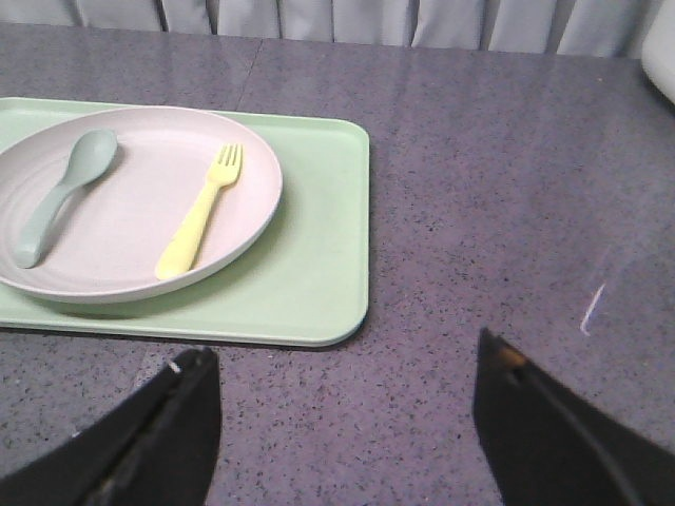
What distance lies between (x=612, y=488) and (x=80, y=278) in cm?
35.2

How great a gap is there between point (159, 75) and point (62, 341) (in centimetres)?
35.8

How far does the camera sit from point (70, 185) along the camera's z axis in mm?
406

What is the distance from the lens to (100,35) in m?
0.649

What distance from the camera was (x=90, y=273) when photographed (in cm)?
35.4

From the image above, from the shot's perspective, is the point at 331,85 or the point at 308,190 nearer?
the point at 308,190

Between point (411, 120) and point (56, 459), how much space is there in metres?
0.498

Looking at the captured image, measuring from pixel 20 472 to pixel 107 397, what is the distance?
0.246m

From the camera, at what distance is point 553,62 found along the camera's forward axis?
25.53 inches

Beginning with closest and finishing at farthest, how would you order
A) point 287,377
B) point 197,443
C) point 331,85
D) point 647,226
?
point 197,443, point 287,377, point 647,226, point 331,85

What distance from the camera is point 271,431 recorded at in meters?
0.283

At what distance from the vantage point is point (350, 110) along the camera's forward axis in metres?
0.543

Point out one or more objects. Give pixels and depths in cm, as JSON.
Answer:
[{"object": "pale grey-green spoon", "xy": [62, 192], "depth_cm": 39.5}, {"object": "small yellow fork", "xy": [201, 214], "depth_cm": 39.7}]

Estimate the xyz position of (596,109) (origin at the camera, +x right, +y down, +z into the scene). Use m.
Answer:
(0.283, -0.142, 0.566)

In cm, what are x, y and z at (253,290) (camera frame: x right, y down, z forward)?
(-5.5, 3.4, 35.2)

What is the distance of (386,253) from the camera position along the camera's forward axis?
388 mm

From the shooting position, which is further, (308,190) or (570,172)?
(570,172)

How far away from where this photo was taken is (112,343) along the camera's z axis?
1.050ft
